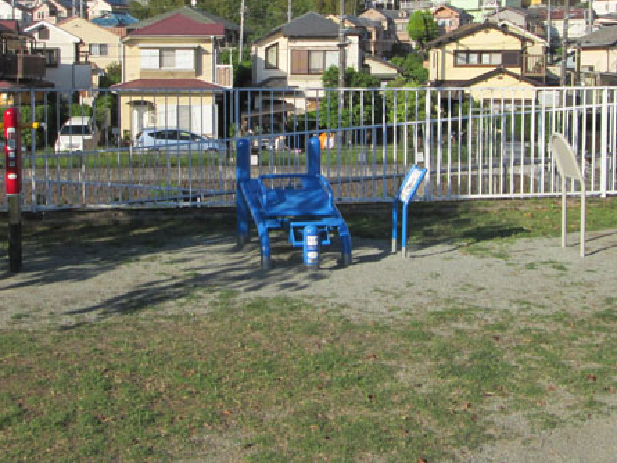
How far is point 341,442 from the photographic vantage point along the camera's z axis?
5.06 m

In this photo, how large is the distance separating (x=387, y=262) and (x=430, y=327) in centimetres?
244

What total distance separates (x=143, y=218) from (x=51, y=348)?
5494 millimetres

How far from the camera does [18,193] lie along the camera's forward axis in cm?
870

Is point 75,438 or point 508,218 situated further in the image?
point 508,218

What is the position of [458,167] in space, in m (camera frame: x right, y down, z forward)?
(2.02, -0.88, 13.19)

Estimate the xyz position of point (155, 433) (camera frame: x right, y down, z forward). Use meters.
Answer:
(-0.80, 1.05, 5.17)

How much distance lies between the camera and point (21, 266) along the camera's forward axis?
910cm

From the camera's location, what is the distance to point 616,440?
5.18m

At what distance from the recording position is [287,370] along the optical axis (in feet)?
20.3

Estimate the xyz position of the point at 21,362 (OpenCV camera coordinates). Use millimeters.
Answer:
(-1831, 830, 6261)

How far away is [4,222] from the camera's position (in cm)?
1133

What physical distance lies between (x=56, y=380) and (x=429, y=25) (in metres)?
64.9

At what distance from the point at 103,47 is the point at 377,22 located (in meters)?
19.6

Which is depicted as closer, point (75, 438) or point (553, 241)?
point (75, 438)

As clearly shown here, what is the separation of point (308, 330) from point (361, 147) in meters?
5.90

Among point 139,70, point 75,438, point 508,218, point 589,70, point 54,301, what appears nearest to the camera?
point 75,438

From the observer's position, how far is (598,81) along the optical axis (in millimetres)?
51548

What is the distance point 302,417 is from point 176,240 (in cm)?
573

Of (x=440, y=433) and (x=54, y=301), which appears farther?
(x=54, y=301)

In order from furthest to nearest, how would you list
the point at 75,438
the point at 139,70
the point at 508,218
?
the point at 139,70
the point at 508,218
the point at 75,438

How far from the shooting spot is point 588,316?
761 cm

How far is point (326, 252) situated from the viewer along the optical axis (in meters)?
10.2
